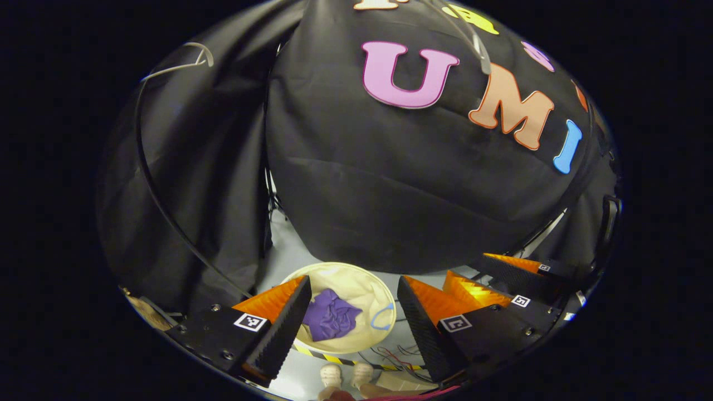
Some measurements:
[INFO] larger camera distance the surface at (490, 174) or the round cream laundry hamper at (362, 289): surface at (490, 174)
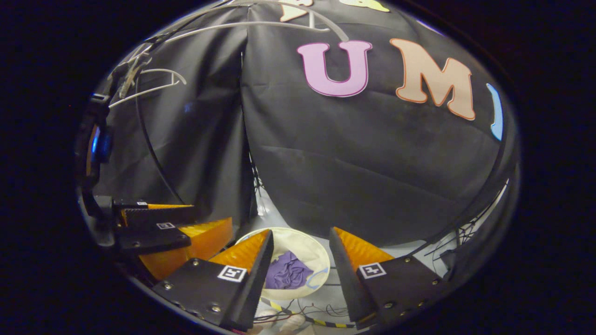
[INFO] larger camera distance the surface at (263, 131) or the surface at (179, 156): surface at (263, 131)
